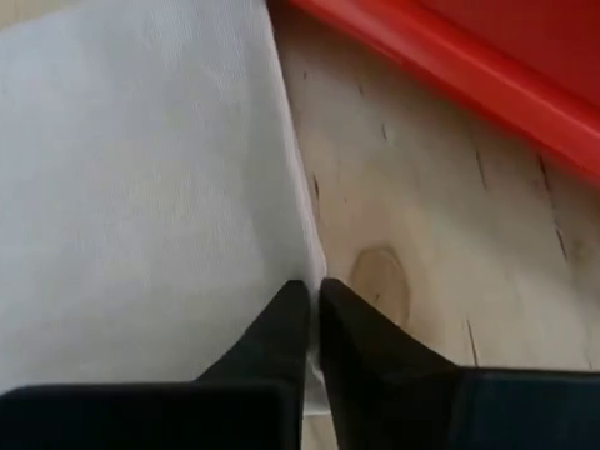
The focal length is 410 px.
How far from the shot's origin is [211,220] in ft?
0.36

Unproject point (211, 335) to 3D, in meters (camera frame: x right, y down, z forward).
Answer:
(-0.024, 0.030, 0.109)

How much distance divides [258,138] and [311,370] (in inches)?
2.37

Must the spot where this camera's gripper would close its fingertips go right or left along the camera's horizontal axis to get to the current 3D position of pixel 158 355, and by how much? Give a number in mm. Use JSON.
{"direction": "left", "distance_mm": 42}

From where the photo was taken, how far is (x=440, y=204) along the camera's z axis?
10.0 centimetres

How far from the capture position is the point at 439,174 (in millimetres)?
100

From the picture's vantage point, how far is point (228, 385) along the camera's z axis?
0.112 ft

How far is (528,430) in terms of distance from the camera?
3.7 cm

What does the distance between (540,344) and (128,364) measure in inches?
4.22

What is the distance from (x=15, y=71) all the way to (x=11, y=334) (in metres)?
0.08

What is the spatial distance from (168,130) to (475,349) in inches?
3.82

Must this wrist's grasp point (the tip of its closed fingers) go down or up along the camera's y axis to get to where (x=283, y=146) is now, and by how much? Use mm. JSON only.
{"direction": "up", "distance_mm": 39}

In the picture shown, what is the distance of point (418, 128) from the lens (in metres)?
0.10

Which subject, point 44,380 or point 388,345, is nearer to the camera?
point 388,345

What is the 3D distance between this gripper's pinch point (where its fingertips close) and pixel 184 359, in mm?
39

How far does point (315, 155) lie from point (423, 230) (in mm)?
32

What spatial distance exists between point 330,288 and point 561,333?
5.5 cm

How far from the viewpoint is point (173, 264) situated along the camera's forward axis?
110mm

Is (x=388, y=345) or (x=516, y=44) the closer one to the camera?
(x=388, y=345)

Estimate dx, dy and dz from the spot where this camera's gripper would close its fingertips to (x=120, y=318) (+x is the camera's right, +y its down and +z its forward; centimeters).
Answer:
(-5.4, 0.8, 0.2)

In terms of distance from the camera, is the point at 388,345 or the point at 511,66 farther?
the point at 511,66

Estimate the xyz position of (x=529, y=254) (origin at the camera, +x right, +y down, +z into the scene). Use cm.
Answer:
(5.4, 0.7, 9.8)

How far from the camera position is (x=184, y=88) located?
10.7 cm

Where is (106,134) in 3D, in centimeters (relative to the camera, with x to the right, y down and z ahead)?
(-5.4, -2.6, 11.0)

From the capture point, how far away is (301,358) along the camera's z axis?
6.5cm
